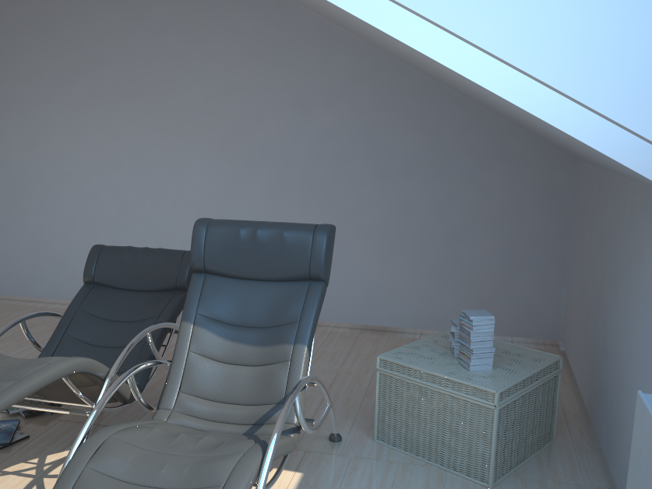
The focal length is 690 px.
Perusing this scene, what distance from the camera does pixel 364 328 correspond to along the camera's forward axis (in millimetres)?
5973

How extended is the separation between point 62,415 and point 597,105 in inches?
147

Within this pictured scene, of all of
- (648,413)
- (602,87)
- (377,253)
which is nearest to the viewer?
(602,87)

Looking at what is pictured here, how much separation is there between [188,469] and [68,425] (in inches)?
71.4

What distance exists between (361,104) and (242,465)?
3777mm

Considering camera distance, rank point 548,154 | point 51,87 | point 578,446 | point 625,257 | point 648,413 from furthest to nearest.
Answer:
point 51,87 > point 548,154 > point 578,446 > point 625,257 > point 648,413

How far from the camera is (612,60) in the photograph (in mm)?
1297

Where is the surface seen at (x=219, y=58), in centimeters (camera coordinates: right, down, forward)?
(-90, -157, 584)

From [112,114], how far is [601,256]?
424 cm

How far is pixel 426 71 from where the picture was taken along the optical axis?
181 inches

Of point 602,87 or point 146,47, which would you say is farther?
point 146,47

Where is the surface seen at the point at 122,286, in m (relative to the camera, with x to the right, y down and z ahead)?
(-1.28, 0.26, 4.31)

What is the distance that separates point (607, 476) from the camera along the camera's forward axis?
3542mm

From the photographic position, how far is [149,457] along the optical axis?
8.42 ft

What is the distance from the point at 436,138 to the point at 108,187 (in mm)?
2958

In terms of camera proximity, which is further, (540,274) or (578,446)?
(540,274)

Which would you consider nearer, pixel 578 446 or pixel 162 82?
pixel 578 446

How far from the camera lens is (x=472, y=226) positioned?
18.5 feet

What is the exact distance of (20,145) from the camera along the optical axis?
6.38m

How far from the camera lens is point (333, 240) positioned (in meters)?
3.52

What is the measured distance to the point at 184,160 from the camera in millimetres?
6059

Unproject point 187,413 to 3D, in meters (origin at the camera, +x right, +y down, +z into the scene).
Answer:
(-0.65, 0.80, 3.21)

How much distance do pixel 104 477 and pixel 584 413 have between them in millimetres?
3053
